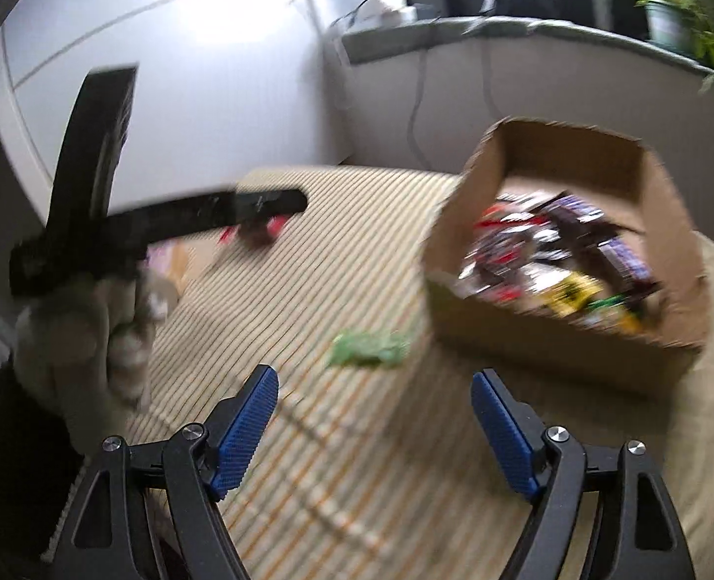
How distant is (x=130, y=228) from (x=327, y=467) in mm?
153

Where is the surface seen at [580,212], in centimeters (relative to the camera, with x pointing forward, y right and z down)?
(18.6, 17.4, -6.1)

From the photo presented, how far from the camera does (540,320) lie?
0.11 metres

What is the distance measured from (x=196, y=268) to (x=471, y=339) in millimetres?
311

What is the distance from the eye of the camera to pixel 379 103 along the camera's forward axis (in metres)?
0.59

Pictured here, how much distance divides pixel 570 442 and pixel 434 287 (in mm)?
99

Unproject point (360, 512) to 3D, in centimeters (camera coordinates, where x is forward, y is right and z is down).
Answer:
(12.7, 0.0, 11.4)

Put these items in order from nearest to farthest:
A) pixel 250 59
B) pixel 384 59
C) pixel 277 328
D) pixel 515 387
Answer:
pixel 515 387, pixel 277 328, pixel 250 59, pixel 384 59

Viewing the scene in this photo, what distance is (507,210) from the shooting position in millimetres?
226

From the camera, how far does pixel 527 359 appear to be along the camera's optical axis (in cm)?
14.4

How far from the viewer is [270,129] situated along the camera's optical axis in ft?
1.78

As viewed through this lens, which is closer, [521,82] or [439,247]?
[439,247]

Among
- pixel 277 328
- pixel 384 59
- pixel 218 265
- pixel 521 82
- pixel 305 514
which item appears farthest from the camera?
pixel 384 59

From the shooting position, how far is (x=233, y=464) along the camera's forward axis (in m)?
0.07

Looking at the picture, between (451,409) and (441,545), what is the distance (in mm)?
77

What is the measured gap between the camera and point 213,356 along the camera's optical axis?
225 millimetres

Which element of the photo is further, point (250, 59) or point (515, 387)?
point (250, 59)

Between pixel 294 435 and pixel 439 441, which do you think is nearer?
pixel 439 441

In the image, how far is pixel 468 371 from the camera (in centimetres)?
16.8

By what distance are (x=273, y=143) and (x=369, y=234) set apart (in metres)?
0.42

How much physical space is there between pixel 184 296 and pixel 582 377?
356 mm

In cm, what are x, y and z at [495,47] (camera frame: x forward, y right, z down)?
(36.9, 23.7, -43.2)

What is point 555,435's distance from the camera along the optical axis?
0.06m
